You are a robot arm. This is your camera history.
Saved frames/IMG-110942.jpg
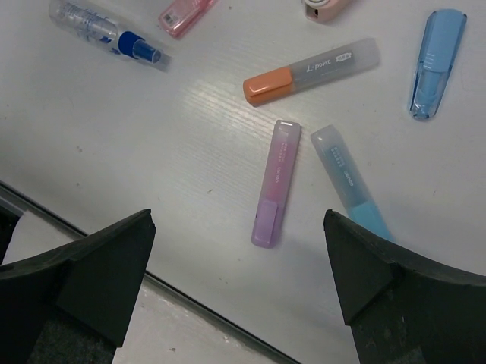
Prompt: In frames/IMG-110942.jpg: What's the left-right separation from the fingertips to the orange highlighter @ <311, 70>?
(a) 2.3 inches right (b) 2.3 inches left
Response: a

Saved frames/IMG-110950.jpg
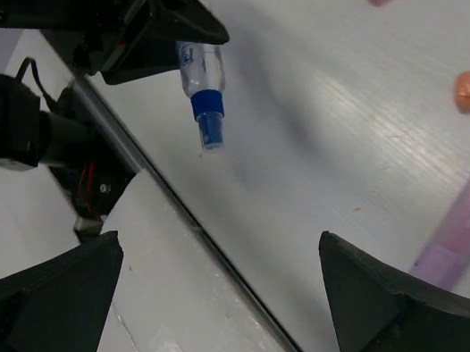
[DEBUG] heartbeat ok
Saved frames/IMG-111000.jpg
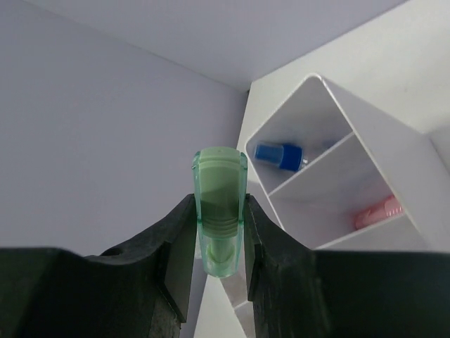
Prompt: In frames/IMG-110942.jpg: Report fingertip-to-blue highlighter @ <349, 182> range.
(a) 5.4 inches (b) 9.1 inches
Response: a

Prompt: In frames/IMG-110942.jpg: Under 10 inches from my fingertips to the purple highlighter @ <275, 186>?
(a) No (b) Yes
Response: b

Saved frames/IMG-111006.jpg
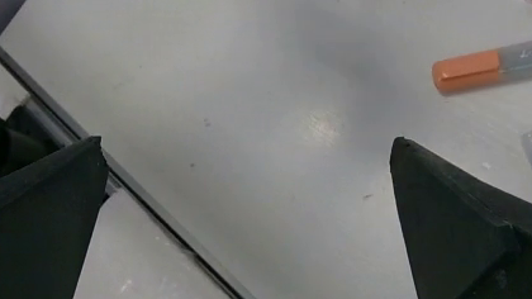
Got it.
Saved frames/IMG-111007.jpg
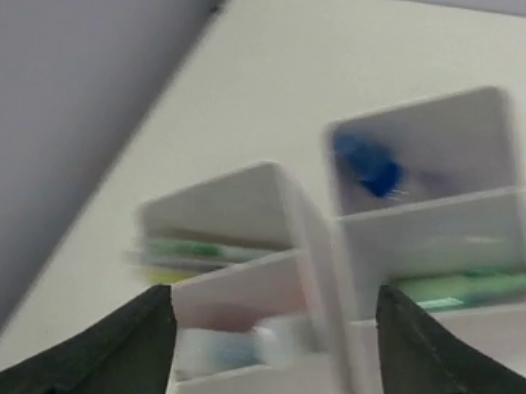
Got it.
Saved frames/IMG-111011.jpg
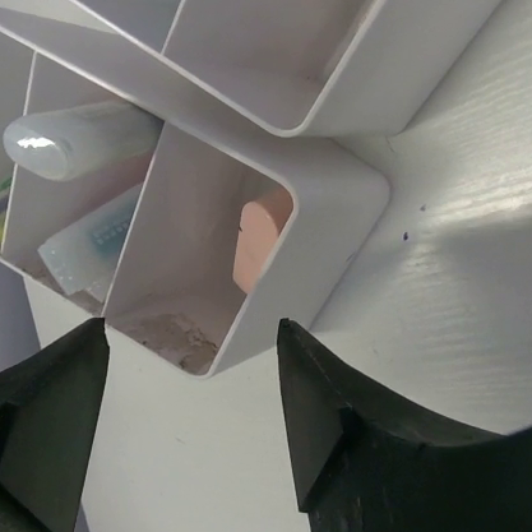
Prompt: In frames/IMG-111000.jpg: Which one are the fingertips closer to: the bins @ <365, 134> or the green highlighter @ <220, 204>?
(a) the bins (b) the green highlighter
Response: b

